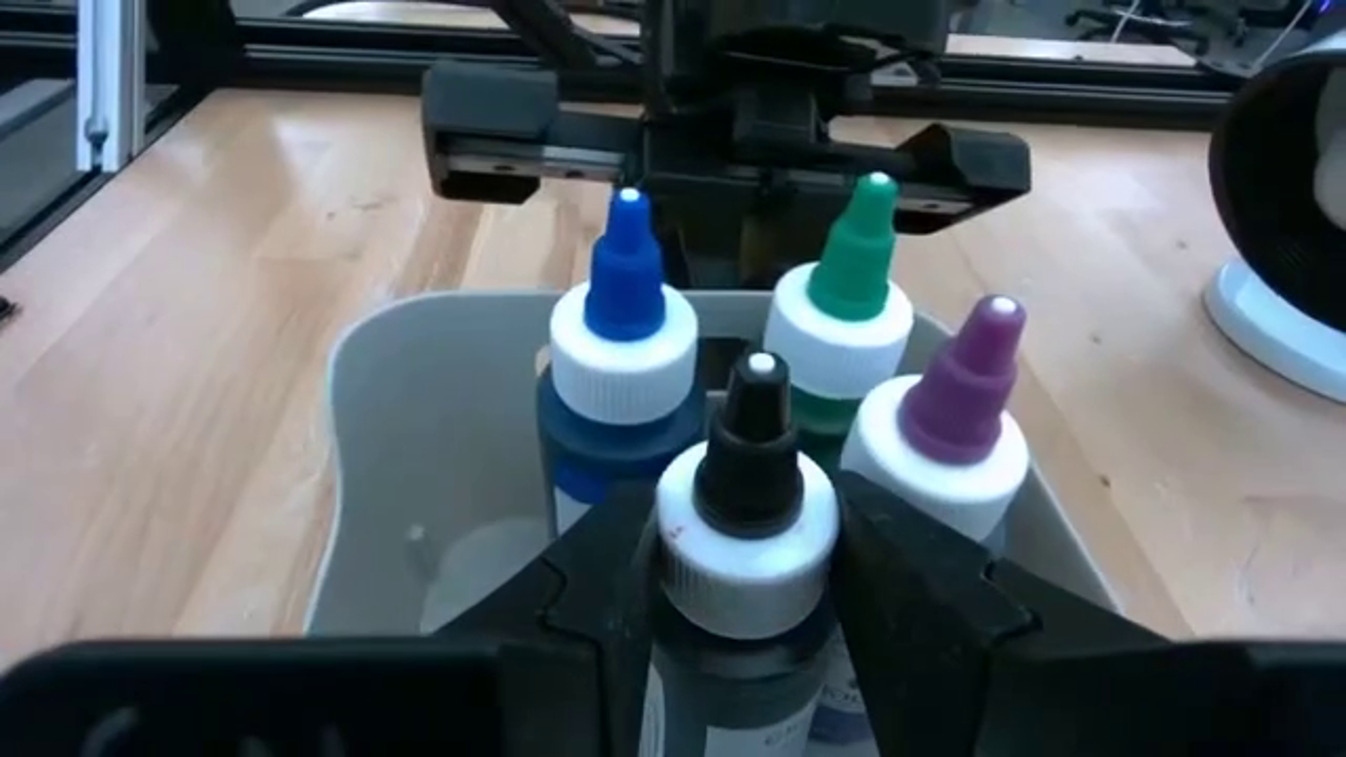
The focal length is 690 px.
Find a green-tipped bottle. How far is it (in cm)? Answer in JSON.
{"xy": [844, 326], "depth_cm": 12.4}
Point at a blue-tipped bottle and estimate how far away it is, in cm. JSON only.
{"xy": [623, 345], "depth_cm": 12.0}
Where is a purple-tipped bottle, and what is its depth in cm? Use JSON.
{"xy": [957, 421], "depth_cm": 9.8}
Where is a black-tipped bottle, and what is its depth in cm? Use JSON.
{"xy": [741, 524], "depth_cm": 9.5}
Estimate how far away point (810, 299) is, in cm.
12.9
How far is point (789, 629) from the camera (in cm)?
10.3
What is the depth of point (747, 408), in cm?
8.8
